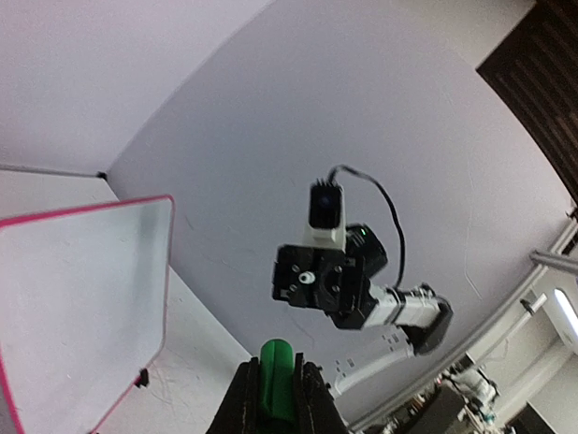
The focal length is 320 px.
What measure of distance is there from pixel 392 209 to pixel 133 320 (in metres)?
0.607

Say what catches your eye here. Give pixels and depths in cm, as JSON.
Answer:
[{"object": "board", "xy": [74, 300], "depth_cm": 25.4}, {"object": "cap", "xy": [277, 380], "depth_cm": 8.3}]

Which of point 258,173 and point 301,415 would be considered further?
point 258,173

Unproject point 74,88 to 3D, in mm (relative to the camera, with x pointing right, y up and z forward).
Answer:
(-450, 269, 526)

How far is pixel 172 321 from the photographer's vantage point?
634 millimetres

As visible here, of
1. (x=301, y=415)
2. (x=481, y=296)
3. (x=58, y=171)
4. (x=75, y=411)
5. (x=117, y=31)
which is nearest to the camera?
(x=301, y=415)

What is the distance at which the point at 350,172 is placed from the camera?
75.8cm

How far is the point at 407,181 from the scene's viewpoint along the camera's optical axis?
28.98 inches

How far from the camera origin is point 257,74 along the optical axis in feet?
2.589

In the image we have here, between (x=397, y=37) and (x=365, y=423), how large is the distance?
106.1 cm

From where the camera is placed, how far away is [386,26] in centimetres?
72.6

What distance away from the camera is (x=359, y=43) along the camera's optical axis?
29.18 inches

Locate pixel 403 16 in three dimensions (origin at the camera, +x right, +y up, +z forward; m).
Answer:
(0.318, 0.546, 0.715)

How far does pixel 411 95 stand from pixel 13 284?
0.836 meters

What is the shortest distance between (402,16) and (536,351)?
506.9cm

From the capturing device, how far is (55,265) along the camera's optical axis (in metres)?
0.223

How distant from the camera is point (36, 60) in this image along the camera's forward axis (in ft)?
1.311

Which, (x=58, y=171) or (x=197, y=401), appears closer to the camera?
(x=197, y=401)
